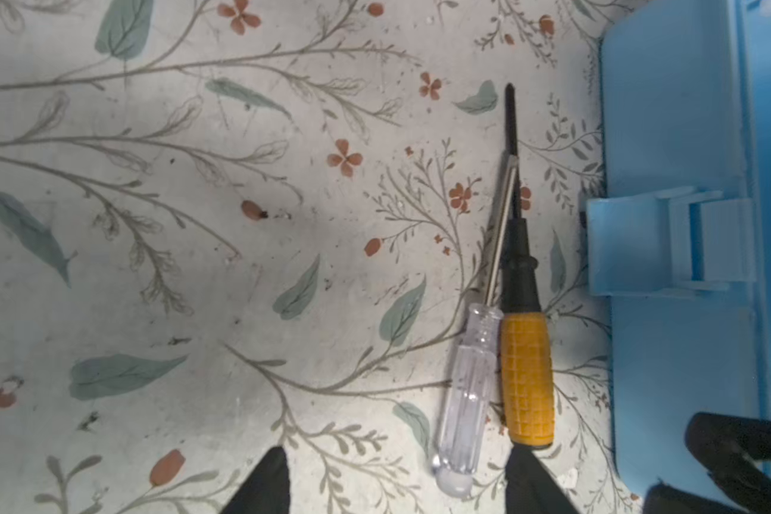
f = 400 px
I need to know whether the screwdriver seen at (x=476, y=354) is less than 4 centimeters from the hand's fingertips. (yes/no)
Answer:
No.
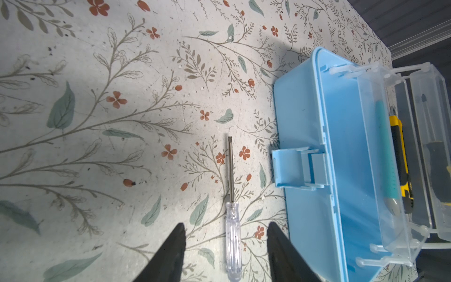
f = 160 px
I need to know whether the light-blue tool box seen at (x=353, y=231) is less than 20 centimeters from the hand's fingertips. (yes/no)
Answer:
No.
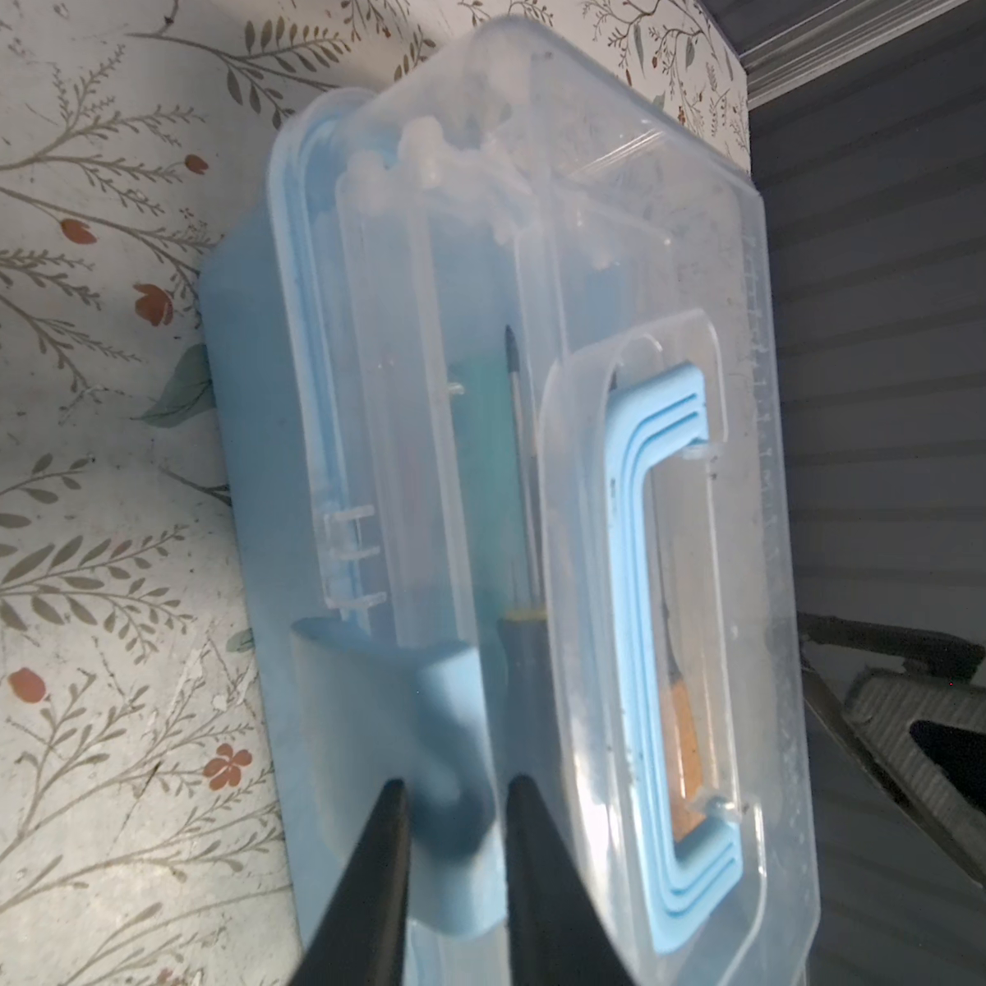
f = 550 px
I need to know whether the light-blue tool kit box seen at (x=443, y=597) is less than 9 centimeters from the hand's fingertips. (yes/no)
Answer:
Yes.
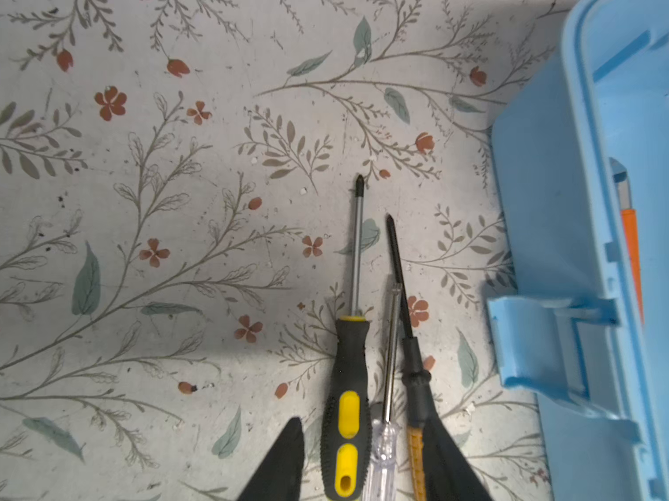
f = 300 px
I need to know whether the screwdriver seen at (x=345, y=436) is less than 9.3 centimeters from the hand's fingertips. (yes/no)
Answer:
Yes.
